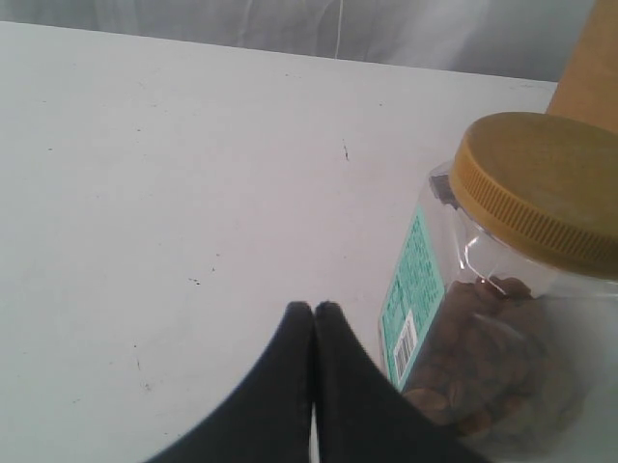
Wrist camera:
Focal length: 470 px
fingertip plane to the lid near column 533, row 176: 7.4 cm
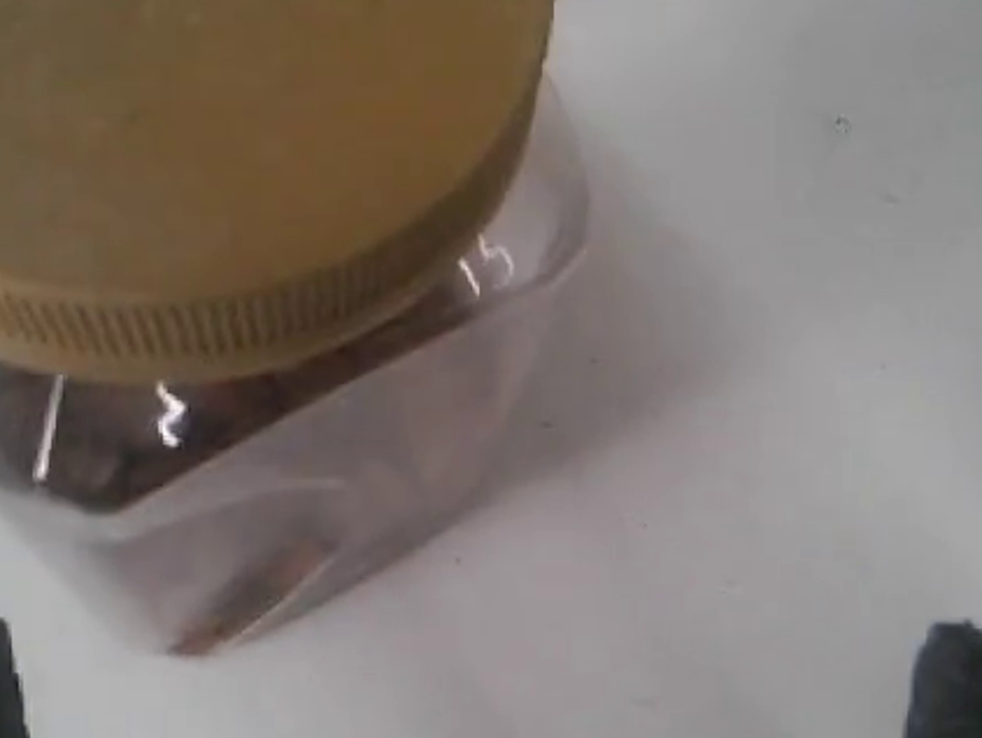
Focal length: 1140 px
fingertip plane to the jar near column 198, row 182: 2.1 cm
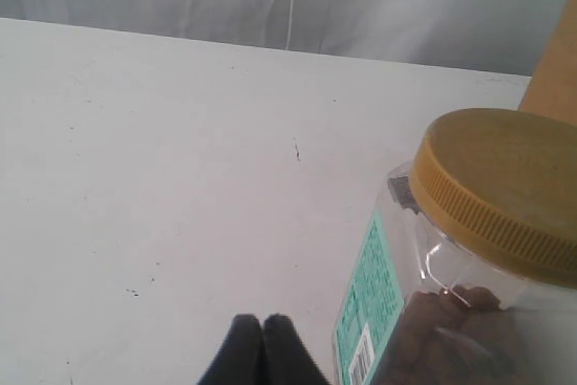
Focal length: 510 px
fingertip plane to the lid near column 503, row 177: 7.4 cm
